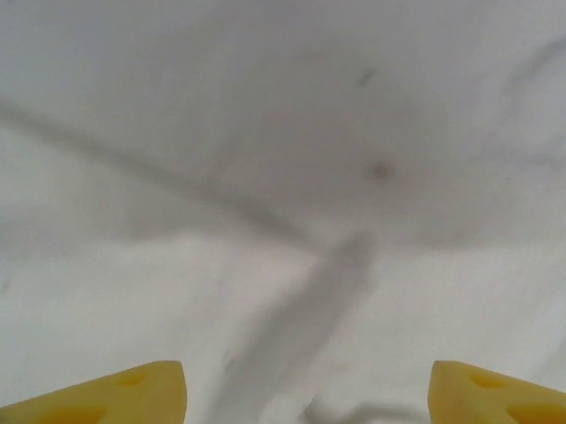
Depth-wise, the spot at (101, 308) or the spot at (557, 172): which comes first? spot at (557, 172)
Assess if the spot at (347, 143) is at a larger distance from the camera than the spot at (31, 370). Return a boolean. false
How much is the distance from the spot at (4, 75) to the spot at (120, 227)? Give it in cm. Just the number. 6.0
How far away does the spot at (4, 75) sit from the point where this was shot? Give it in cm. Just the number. 13.8
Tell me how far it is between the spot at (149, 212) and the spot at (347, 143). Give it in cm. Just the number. 6.8
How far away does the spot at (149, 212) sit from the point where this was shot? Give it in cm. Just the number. 13.9
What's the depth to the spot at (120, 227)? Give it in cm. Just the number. 14.1
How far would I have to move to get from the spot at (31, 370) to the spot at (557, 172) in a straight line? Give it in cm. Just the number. 19.3
